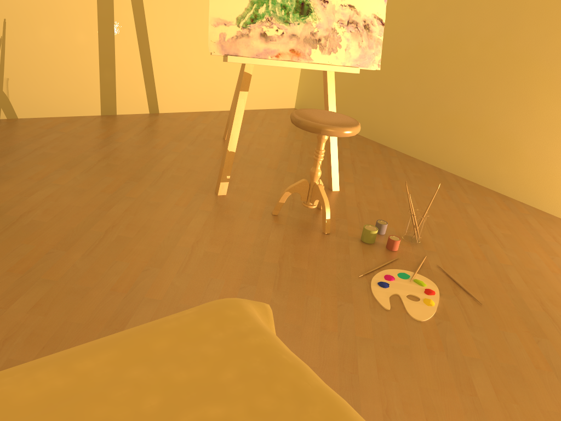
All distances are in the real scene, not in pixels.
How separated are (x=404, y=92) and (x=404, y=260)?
6.75 ft

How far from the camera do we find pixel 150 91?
3904 mm

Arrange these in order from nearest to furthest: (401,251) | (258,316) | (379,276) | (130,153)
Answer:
1. (258,316)
2. (379,276)
3. (401,251)
4. (130,153)

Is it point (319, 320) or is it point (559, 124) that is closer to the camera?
point (319, 320)

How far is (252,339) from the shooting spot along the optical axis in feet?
3.26

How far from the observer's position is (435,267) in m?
2.32

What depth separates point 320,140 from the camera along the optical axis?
7.89 ft

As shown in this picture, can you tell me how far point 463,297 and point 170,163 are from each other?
1.87 m

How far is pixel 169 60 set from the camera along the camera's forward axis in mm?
3893

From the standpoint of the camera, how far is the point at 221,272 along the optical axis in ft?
6.54

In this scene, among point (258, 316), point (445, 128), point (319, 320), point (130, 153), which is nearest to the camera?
point (258, 316)

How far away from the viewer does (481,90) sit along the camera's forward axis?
11.4 feet

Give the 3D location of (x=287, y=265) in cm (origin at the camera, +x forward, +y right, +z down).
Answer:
(212, 3, 24)

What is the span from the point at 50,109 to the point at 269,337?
3.11 m

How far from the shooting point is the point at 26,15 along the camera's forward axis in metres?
3.15

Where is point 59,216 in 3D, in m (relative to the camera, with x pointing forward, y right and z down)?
(2.21, -1.01, 0.03)

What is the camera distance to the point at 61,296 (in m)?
1.70

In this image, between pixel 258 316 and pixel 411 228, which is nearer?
pixel 258 316

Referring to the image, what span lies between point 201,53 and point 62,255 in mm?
2600

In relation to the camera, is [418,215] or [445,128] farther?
[445,128]

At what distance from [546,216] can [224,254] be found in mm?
2252

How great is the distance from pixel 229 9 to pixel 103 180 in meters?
1.12

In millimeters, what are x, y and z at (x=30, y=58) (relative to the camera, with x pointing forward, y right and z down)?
(3265, -1677, -1018)
